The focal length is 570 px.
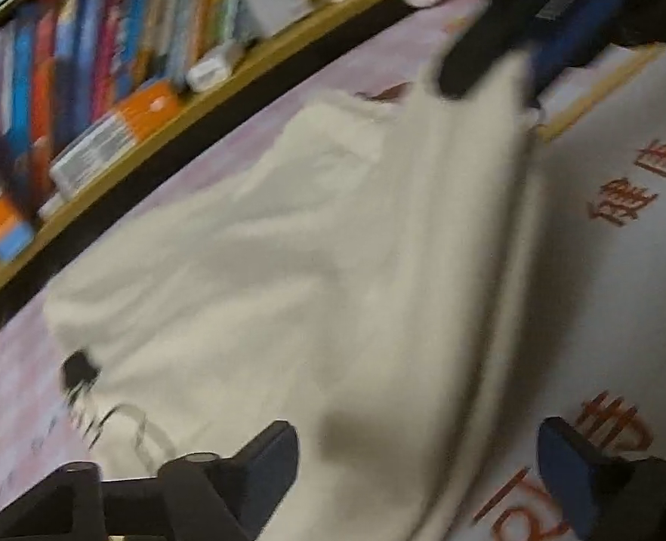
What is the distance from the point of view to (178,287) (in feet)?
0.955

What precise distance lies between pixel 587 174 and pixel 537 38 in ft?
0.421

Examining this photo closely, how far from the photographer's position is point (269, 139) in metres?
0.464

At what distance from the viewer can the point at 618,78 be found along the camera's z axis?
28.4cm

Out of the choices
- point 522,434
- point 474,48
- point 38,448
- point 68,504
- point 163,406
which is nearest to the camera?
point 68,504

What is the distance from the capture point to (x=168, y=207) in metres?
0.374

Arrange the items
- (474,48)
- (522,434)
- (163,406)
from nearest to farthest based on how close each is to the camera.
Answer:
(474,48) → (522,434) → (163,406)

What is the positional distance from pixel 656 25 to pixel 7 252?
0.562 metres

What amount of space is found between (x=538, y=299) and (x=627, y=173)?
8.1cm

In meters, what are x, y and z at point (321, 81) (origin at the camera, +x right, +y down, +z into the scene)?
(-0.015, -0.177, 0.512)

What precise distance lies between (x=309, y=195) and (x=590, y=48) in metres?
0.190

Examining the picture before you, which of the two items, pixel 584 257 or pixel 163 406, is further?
pixel 163 406

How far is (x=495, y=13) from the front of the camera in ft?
0.402

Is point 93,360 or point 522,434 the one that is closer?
point 522,434

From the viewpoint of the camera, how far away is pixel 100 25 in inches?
20.39

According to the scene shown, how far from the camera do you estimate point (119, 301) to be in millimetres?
326

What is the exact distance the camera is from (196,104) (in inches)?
21.06

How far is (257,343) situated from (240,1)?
1.529 ft

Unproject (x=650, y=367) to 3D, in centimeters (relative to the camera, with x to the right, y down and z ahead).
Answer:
(10.1, 3.1, 15.8)

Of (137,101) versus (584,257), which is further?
(137,101)

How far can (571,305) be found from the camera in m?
0.191

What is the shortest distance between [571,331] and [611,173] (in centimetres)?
9.2

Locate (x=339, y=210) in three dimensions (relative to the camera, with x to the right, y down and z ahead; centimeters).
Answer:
(0.3, -2.8, 26.9)
